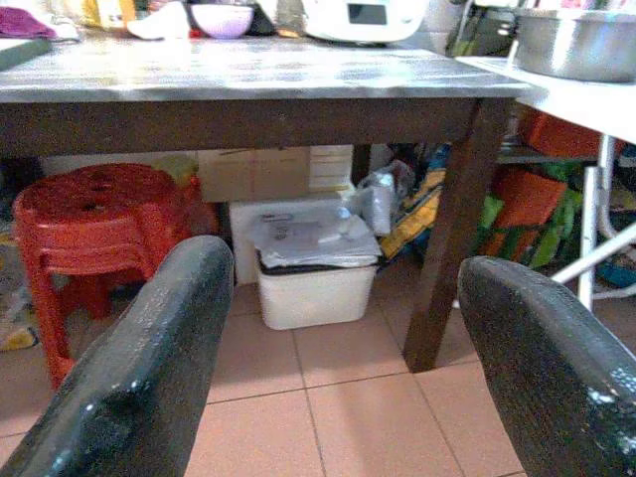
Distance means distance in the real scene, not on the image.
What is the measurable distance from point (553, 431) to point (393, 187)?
1.128m

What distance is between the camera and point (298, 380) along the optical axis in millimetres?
1006

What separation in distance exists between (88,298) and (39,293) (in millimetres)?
309

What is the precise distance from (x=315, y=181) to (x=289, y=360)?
1.697 feet

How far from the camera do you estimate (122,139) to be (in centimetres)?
56.4

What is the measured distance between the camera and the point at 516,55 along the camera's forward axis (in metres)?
0.800

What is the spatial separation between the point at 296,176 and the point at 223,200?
21.8 cm

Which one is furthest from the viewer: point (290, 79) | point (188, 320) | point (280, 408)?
point (280, 408)

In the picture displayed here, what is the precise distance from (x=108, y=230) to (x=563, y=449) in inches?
31.38

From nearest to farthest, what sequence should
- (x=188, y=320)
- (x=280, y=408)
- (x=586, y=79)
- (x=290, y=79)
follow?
(x=188, y=320) → (x=290, y=79) → (x=586, y=79) → (x=280, y=408)

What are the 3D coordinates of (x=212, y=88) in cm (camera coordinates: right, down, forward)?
(-14.2, -19.2, 52.0)

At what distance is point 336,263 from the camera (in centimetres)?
101.1

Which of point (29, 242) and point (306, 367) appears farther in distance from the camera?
point (306, 367)

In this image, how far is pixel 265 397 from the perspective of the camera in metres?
0.961

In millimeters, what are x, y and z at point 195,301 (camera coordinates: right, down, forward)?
(-23, 12, 73)

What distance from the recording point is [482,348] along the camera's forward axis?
0.303ft

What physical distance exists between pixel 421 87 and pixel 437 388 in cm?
74.1

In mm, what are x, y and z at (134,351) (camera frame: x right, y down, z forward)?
(-28, 17, 60)

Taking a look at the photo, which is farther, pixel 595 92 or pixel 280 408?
pixel 280 408

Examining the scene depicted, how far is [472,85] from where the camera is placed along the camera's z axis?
0.605m

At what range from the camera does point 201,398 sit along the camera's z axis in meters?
0.078

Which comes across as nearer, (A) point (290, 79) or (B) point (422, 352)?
(A) point (290, 79)

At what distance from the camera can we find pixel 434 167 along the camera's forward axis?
3.431 feet
